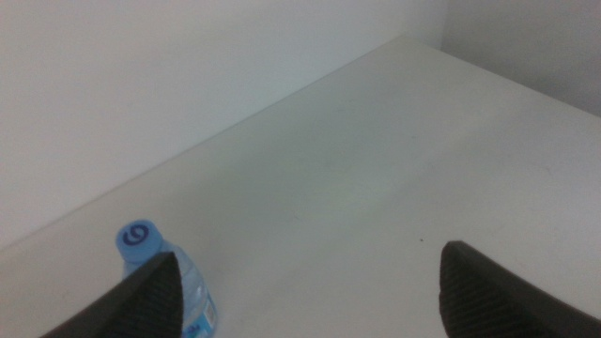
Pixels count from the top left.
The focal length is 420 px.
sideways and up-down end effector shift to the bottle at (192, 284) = left 0.100 m and down 0.162 m
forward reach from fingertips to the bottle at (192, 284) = 0.222 m
